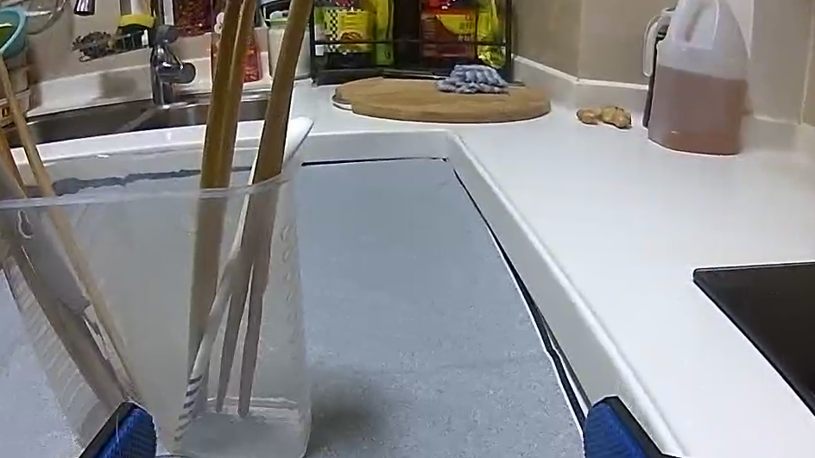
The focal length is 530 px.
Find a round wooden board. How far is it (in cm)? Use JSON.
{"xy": [442, 102], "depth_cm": 74.9}
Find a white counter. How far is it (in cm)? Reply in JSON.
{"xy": [671, 216], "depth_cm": 41.4}
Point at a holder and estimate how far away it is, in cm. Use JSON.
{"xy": [161, 319], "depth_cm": 23.3}
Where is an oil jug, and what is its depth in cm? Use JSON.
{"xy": [701, 78], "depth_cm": 55.9}
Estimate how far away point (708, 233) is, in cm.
38.2
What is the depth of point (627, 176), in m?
0.505
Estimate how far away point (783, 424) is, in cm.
19.0
